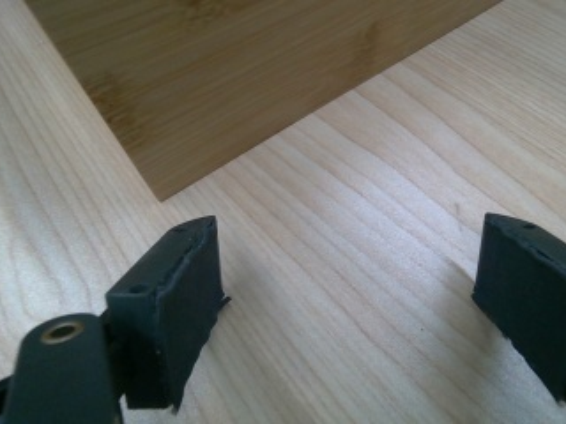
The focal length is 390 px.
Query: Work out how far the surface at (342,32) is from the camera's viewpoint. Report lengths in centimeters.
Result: 11.7
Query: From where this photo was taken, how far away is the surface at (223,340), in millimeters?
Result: 99
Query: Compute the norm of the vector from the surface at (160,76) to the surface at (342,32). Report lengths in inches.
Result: 2.3
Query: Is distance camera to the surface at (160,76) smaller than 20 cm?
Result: yes
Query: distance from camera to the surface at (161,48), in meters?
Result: 0.086
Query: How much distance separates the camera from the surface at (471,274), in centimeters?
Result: 10.1
